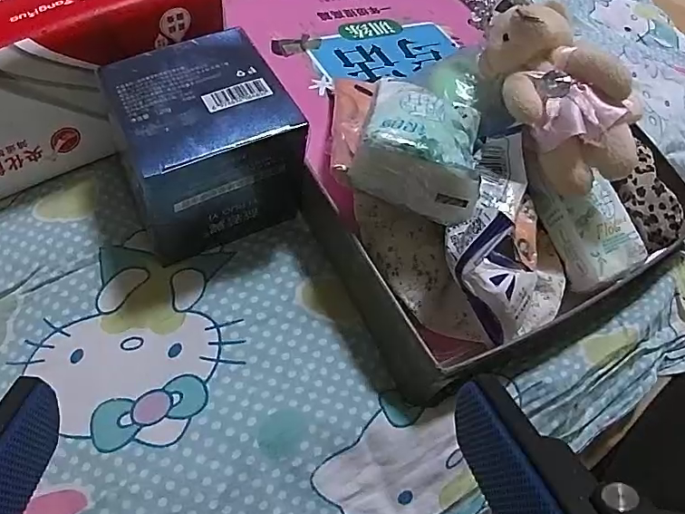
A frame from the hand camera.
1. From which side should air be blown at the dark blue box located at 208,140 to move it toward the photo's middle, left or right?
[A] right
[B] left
[B] left
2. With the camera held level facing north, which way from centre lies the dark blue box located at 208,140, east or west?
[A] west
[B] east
[A] west
